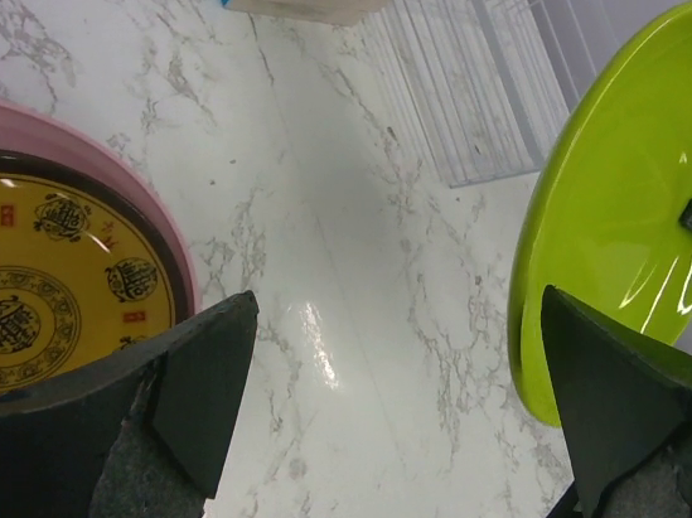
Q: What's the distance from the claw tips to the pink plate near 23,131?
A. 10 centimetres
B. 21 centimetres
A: B
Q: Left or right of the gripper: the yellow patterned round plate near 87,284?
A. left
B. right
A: A
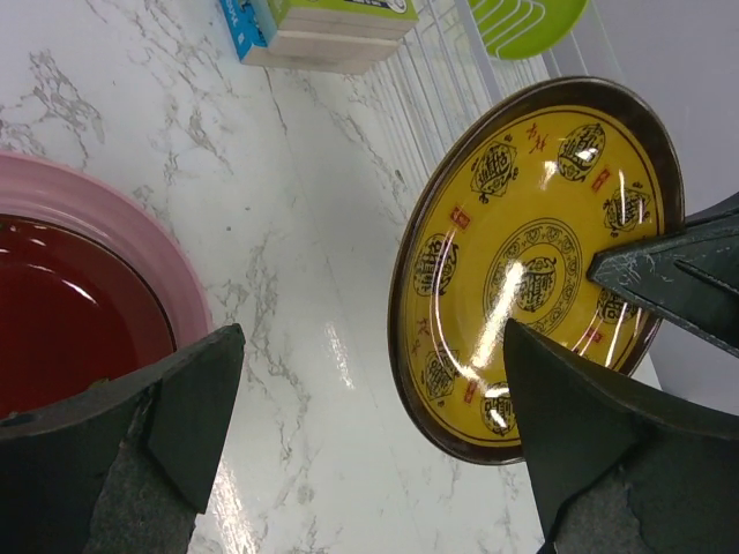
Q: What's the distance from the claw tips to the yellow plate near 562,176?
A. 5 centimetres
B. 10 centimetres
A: B
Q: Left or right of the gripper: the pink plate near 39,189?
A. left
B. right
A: A
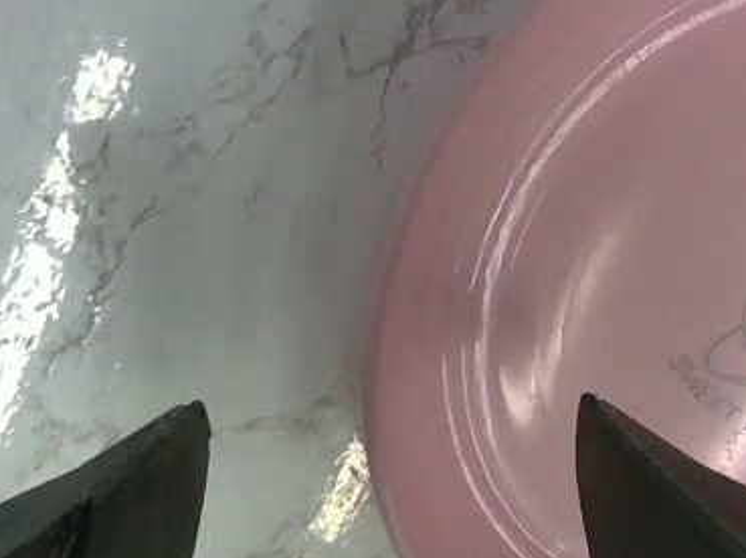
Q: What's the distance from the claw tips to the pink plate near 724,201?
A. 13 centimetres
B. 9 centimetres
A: B
